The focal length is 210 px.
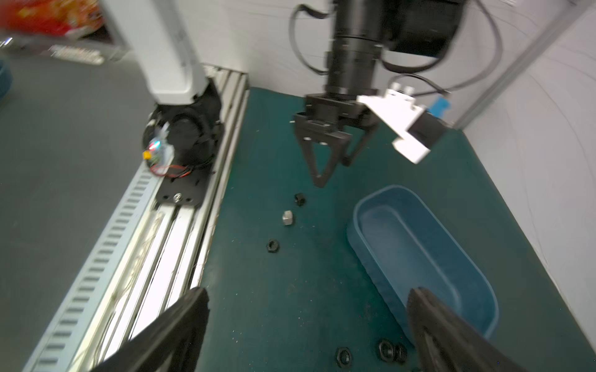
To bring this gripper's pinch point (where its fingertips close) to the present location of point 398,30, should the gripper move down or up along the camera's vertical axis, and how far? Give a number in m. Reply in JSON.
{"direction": "up", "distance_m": 0.195}

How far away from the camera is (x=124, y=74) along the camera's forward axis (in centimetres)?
50.9

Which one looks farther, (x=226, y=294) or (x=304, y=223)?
(x=304, y=223)

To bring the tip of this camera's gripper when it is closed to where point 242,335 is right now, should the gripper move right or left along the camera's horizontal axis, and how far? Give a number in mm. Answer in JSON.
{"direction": "left", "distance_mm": 85}

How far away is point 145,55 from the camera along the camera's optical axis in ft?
0.766

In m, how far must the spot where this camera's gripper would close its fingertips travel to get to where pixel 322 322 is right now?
0.273

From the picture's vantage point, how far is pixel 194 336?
85 mm

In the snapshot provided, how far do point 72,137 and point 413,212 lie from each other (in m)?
0.664

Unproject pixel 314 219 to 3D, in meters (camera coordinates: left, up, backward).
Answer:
(-0.023, -0.070, -0.419)

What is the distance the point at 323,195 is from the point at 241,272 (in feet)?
0.717

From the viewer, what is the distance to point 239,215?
0.384m

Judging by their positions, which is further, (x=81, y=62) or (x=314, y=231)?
(x=81, y=62)

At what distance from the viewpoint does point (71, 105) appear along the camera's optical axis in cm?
42.2

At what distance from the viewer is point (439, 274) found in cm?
40.5

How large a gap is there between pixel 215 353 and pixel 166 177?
27.6cm

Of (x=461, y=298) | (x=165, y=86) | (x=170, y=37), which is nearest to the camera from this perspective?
(x=170, y=37)

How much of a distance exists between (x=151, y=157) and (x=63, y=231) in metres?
0.152

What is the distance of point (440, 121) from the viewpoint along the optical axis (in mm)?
225

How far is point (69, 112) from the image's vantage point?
1.352 feet

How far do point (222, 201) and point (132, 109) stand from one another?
296mm

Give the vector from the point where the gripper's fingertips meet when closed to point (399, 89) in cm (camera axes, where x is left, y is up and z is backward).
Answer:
(-11.0, 15.0, -14.5)

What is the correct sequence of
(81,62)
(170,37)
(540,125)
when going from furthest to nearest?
1. (540,125)
2. (81,62)
3. (170,37)

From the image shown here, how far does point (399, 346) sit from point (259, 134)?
0.474m

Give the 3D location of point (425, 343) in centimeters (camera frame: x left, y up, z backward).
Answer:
(-4.8, -6.0, -8.3)

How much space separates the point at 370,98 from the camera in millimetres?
238

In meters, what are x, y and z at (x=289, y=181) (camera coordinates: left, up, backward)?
(0.029, 0.000, -0.457)

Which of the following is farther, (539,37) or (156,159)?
(539,37)
